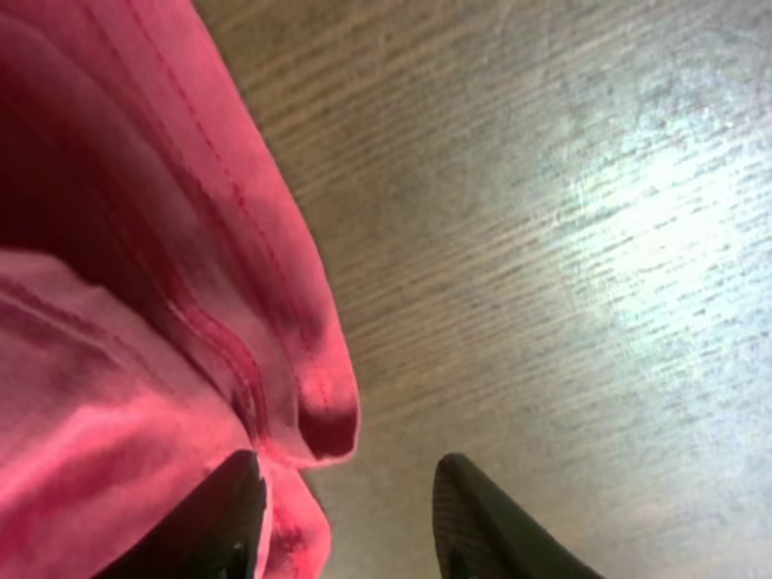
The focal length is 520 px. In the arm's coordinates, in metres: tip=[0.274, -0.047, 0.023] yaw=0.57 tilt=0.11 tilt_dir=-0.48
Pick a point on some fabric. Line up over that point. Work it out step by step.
Fabric: pixel (90, 340)
Spot straight below the gripper: (339, 375)
Gap right in the picture ≈ -0.051 m
Gap up in the picture ≈ 0.015 m
Picture right, in the arm's axes = (cos(yaw), sin(yaw)) = (cos(0.57), sin(0.57)) = (0.842, 0.540)
Picture up, in the arm's axes = (-sin(yaw), cos(yaw)) = (-0.540, 0.842)
Move = gap right × picture right + gap up × picture up = -0.051 × (0.842, 0.540) + 0.015 × (-0.540, 0.842) = (-0.051, -0.015) m
Goal = tip + move = (0.274, -0.047) + (-0.051, -0.015) = (0.223, -0.062) m
Distance to move = √((-0.051)² + (-0.015)²) = 0.053 m
Lined up to begin with (within 0.02 m)? 0.053 ≥ 0.02, so no
